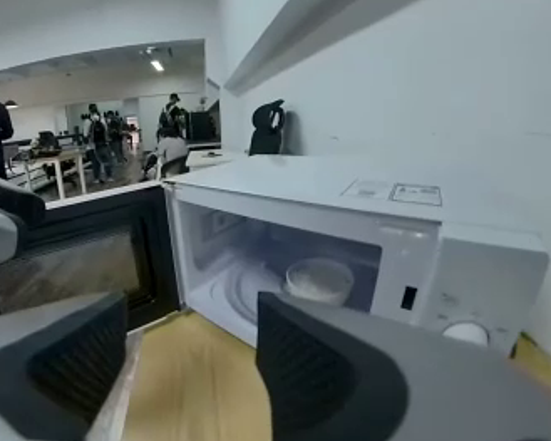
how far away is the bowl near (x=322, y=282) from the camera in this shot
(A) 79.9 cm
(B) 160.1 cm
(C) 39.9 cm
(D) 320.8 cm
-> C
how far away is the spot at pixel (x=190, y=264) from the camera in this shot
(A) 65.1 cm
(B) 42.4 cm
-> B
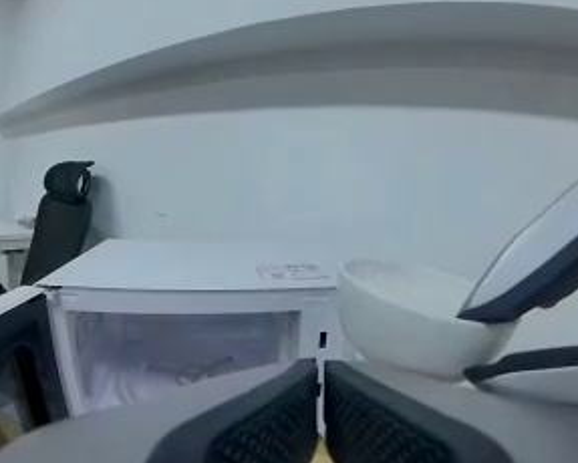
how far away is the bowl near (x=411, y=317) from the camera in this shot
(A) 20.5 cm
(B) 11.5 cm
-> B
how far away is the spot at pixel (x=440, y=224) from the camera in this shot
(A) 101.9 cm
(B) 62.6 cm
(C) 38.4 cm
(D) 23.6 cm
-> B
